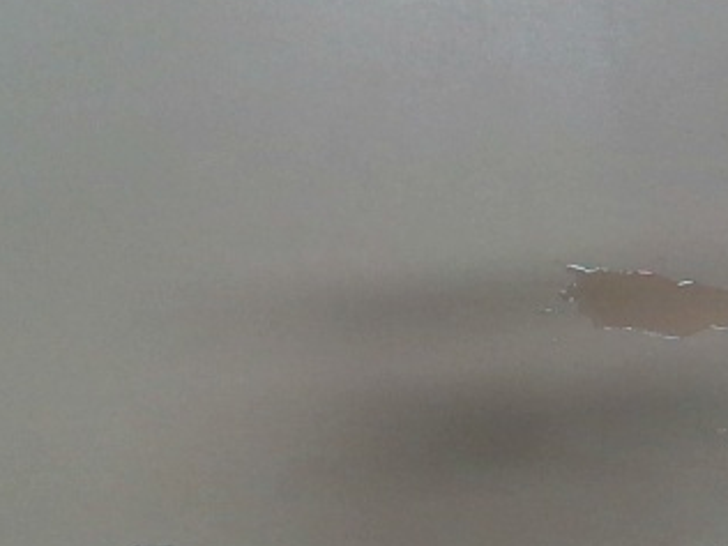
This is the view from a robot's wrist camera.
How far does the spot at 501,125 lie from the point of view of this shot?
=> Approx. 20.7 in.
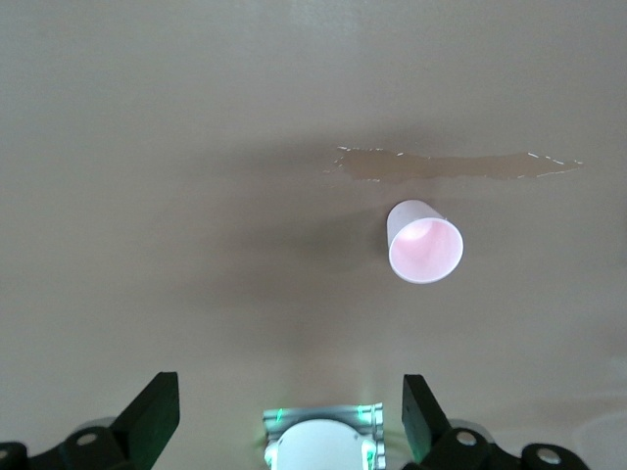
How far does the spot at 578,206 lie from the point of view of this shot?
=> Approx. 18.2 in.
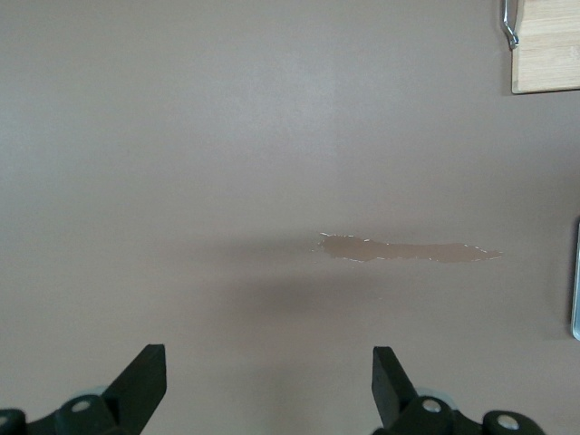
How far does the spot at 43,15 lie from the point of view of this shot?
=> Approx. 20.0 in.
